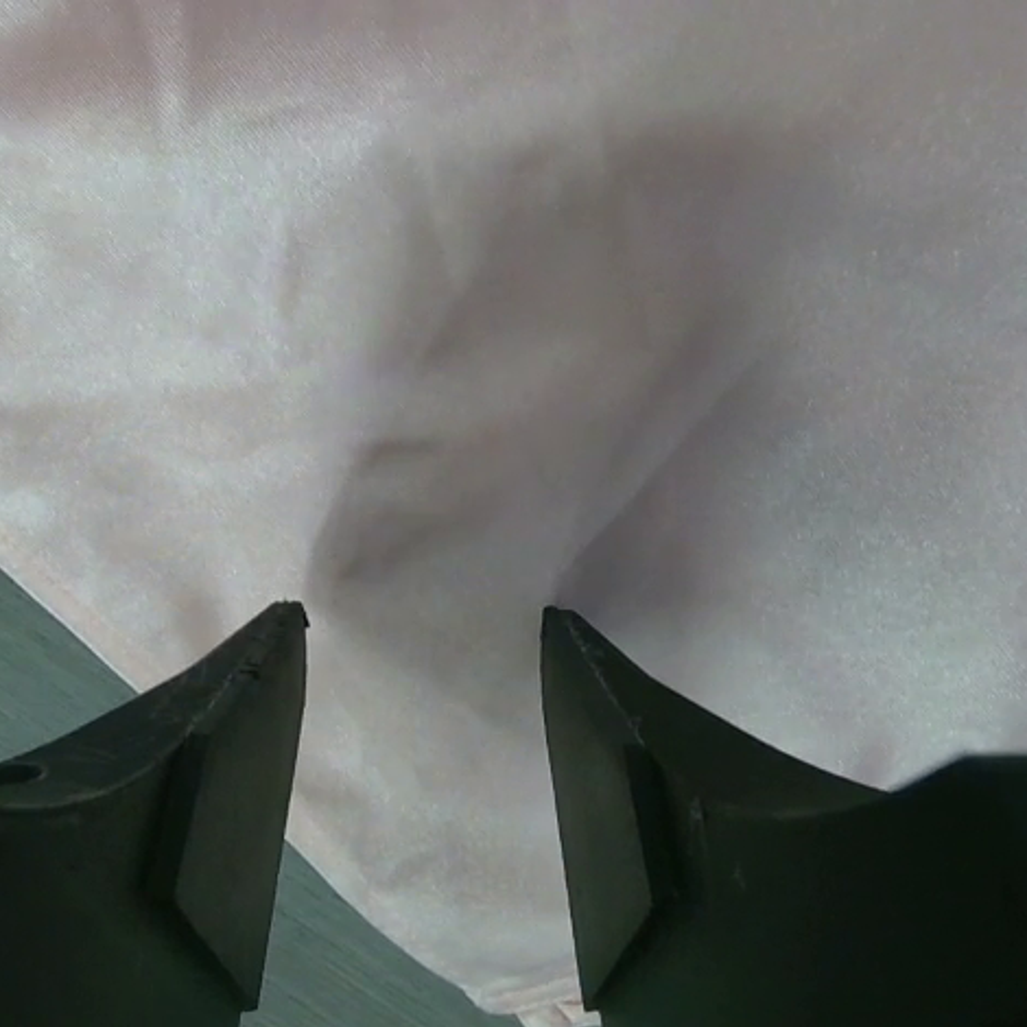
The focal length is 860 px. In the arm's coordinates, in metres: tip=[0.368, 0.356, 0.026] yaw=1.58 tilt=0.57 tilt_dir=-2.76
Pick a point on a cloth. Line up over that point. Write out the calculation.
Cloth: pixel (691, 322)
Going straight down, the gripper lands at: (431, 606)
Offset right in the picture ≈ 0.040 m
Offset up in the picture ≈ 0.053 m
Picture right, in the arm's axes = (cos(yaw), sin(yaw)) = (cos(1.58), sin(1.58)) = (-0.009, 1.000)
Picture up, in the arm's axes = (-sin(yaw), cos(yaw)) = (-1.000, -0.009)
Move = offset right · picture right + offset up · picture up = 0.040 · (-0.009, 1.000) + 0.053 · (-1.000, -0.009) = (-0.053, 0.040) m
Target = tip + move = (0.368, 0.356) + (-0.053, 0.040) = (0.315, 0.396) m
Distance to move = √((-0.053)² + 0.040²) = 0.066 m
Lined up to begin with (within 0.02 m)? 0.066 ≥ 0.02, so no
